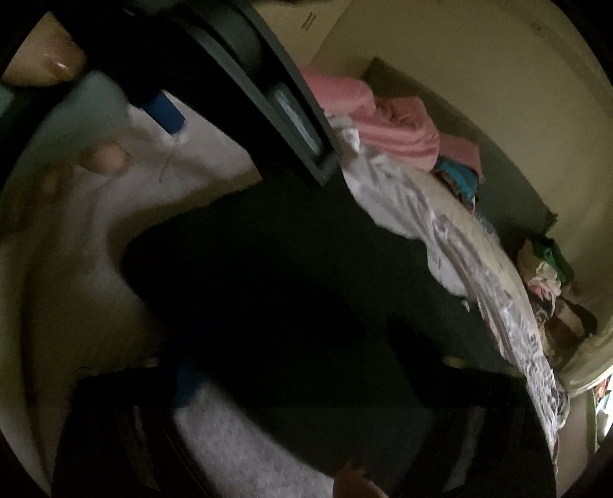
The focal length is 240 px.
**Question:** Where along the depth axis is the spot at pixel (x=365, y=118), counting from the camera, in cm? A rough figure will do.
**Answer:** 73 cm

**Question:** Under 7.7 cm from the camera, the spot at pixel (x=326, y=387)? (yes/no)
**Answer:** no

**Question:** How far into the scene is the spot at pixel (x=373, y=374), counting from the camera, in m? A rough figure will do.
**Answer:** 0.11 m

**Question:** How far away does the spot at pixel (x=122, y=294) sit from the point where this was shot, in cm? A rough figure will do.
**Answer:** 9 cm

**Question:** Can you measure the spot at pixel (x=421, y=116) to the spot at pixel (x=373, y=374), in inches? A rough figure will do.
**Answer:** 54 in

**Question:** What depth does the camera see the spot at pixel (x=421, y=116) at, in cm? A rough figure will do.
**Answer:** 103 cm

